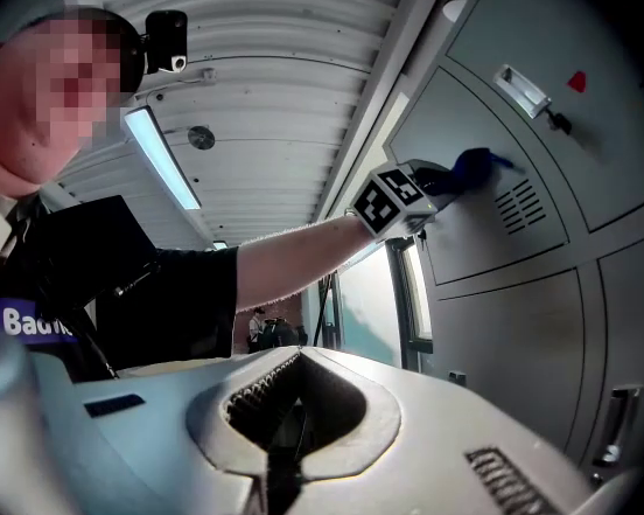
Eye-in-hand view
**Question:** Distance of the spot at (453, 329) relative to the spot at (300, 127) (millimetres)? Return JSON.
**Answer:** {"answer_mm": 1723}

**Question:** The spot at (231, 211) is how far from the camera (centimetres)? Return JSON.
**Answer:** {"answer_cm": 232.8}

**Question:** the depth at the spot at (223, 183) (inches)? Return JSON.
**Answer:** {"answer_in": 71.2}

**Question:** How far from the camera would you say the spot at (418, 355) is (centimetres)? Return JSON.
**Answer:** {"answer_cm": 123.3}

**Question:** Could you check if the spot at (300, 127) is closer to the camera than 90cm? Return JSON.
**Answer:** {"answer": false}

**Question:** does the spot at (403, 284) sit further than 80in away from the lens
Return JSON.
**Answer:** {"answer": false}

